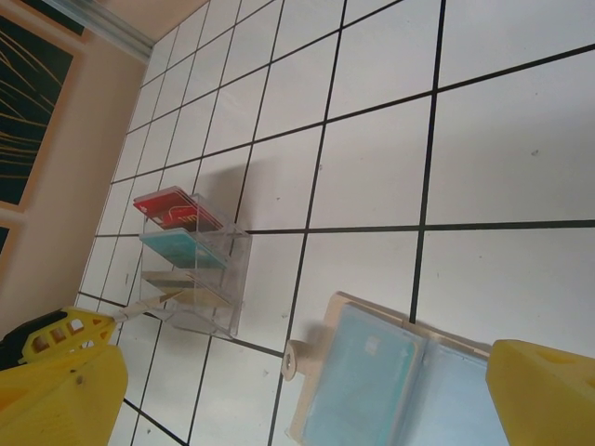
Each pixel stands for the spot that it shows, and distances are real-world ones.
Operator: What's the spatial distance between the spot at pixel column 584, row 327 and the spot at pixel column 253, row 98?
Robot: Around 364 millimeters, point to point.
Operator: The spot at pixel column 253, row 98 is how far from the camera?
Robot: The camera is 417 millimeters from the spot at pixel column 253, row 98.
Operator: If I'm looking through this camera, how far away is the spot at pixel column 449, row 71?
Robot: It's about 253 millimeters away.
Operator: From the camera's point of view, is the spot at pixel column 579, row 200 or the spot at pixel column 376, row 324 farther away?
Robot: The spot at pixel column 376, row 324 is the farther one.
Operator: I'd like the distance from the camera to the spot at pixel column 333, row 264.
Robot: It's roughly 275 millimeters from the lens.
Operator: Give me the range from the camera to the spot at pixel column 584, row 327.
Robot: Around 167 millimeters.
